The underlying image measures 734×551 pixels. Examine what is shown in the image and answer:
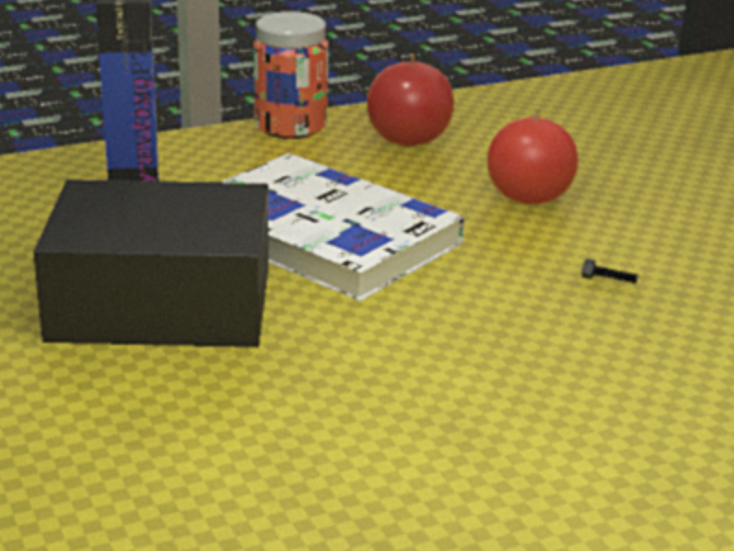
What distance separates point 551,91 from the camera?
130.2 cm

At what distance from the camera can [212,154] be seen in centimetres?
114.6

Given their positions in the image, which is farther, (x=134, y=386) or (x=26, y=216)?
(x=26, y=216)

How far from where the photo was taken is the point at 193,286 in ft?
2.776

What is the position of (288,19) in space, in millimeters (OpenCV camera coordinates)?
(-68, -221, 1163)

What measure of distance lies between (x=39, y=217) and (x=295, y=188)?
0.198 m

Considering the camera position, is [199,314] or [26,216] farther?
[26,216]

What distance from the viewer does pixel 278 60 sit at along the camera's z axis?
1.142 meters

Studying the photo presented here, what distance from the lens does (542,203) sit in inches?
41.77

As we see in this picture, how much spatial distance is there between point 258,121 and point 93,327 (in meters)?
0.373

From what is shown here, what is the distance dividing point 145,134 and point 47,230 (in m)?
0.135

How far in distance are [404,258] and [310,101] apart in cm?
25.9

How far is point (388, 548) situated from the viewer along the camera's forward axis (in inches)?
27.45

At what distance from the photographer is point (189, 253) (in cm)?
83.6

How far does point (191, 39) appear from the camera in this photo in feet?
8.500

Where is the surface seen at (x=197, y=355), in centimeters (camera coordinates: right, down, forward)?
(-10.8, 5.1, 85.8)

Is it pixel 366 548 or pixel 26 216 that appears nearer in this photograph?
pixel 366 548
